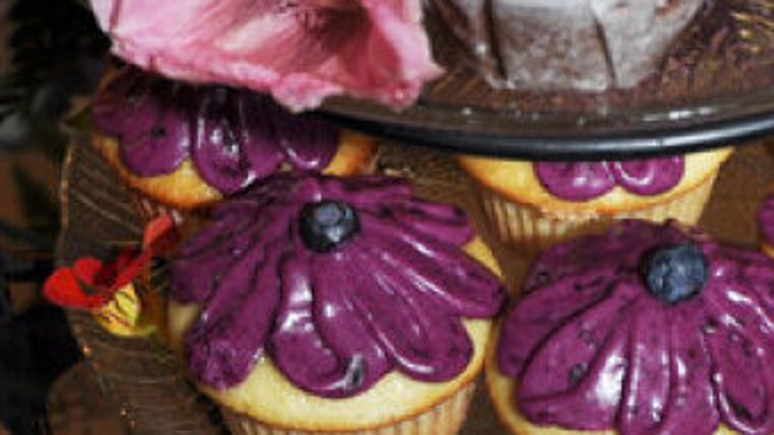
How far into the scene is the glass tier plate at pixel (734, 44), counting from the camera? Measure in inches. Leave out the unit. 25.8
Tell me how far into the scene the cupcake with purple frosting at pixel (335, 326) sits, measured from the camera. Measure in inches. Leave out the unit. 28.1
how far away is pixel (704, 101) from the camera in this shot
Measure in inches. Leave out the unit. 25.2
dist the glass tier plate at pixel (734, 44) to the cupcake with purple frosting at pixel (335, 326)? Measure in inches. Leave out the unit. 4.7
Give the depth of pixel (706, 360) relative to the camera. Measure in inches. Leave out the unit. 27.8
